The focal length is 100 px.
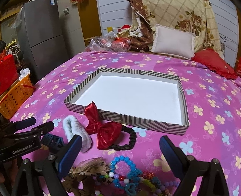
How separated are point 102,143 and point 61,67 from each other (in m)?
0.724

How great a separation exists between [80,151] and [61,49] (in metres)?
1.489

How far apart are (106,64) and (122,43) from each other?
19.11 inches

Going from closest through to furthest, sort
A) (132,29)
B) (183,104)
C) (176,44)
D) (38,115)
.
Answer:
(183,104), (38,115), (176,44), (132,29)

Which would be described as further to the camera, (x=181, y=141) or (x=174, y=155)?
(x=181, y=141)

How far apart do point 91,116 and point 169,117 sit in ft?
0.616

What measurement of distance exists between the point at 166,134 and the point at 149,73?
23.8cm

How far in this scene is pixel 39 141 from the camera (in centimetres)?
9.8

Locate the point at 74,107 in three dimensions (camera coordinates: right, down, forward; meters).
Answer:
(-0.129, 0.024, 0.265)

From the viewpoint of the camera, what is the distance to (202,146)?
153mm

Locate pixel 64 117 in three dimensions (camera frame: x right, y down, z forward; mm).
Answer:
(-171, 54, 273)

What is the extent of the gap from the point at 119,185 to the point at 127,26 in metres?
1.271

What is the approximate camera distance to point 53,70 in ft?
2.165

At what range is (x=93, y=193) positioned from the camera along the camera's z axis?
0.113 m

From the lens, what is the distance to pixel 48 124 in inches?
5.95

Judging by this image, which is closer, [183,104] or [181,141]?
[181,141]

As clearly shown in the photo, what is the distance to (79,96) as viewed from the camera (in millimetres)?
334

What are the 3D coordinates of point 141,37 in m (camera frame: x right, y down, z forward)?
(0.202, -0.581, 0.837)

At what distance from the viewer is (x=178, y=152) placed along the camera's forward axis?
0.069 metres

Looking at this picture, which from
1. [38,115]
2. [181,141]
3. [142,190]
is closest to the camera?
[142,190]

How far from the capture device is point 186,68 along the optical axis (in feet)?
1.497

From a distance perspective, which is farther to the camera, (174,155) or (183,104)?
(183,104)

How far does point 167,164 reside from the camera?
14.6 centimetres
